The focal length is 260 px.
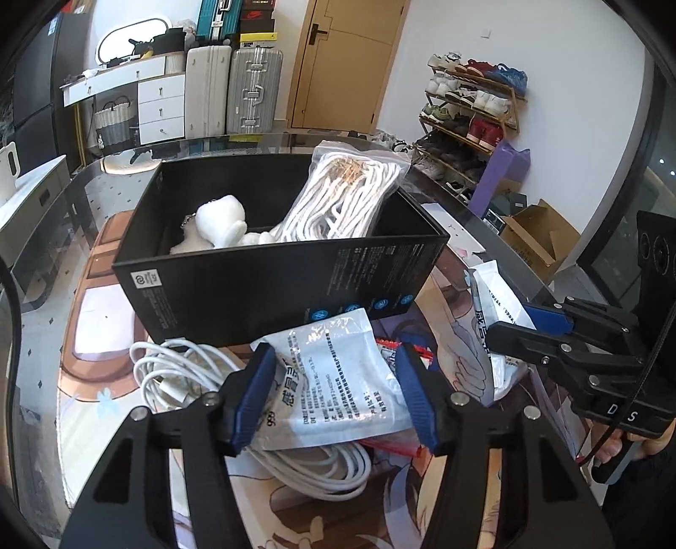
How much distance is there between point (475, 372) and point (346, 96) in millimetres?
2579

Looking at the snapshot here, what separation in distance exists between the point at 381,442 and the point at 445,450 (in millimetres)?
61

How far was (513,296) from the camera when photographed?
14.2 cm

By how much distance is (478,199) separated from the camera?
1.25 metres

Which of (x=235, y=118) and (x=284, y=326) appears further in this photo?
(x=235, y=118)

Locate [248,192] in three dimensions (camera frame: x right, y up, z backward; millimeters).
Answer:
(-72, 71, -193)

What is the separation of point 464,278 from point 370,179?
0.15 meters

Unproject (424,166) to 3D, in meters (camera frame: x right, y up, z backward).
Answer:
(0.649, 0.847, -1.708)

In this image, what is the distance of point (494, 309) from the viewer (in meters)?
0.14

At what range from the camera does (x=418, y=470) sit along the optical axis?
0.364ft

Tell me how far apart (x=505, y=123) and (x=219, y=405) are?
5.474ft

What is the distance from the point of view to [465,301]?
0.22m

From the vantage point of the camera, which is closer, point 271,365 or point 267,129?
point 271,365

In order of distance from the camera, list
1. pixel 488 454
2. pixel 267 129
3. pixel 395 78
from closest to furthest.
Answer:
pixel 488 454 < pixel 267 129 < pixel 395 78

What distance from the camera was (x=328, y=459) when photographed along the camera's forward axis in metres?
0.10

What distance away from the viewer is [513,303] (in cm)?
13.9

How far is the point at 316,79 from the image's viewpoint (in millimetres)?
1782

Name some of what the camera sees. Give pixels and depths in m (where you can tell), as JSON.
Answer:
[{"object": "white printed pouch", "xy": [334, 380], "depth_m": 0.114}, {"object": "white plush toy", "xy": [222, 218], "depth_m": 0.160}, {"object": "open black box", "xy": [275, 287], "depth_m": 0.121}, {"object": "shoe rack", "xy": [469, 110], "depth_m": 1.167}, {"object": "loose white cable coil", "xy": [169, 372]}]
